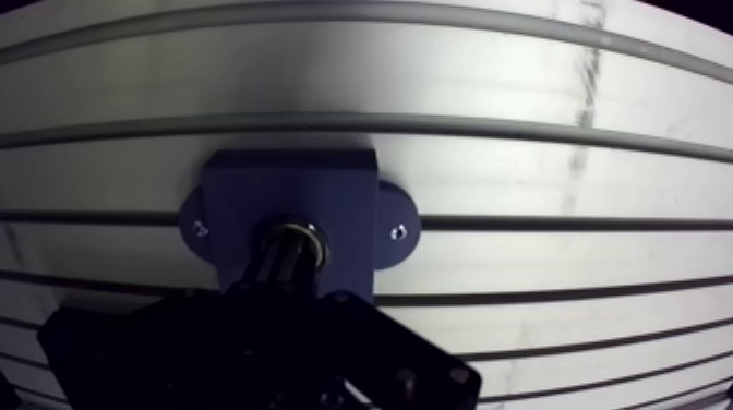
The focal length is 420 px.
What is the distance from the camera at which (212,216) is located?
0.176 m

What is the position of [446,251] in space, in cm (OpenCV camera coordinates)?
(4.4, 1.8, 21.5)

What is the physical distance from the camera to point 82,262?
0.709 feet

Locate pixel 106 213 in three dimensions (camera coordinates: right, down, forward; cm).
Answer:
(-14.7, -0.2, 20.8)

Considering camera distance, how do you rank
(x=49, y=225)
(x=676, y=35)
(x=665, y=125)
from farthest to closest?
(x=49, y=225), (x=665, y=125), (x=676, y=35)

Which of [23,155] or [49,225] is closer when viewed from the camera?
[23,155]

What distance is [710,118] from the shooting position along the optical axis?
0.178m

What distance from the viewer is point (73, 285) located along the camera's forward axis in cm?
22.8

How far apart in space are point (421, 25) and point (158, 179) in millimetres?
145

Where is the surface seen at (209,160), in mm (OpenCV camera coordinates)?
(-67, -24, 174)

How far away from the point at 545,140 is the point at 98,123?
8.91 inches

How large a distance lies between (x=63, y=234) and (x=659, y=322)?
416 millimetres

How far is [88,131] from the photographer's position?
0.183 m

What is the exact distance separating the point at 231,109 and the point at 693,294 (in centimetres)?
33.6

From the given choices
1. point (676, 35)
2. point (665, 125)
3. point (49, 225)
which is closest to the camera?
point (676, 35)

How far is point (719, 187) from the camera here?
19.8cm

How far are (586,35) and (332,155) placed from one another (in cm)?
13.5

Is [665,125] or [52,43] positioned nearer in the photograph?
[52,43]

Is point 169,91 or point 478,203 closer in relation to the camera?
point 169,91

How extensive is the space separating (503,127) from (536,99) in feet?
0.069

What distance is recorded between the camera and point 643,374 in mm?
284

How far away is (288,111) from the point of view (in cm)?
17.9

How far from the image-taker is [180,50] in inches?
6.43
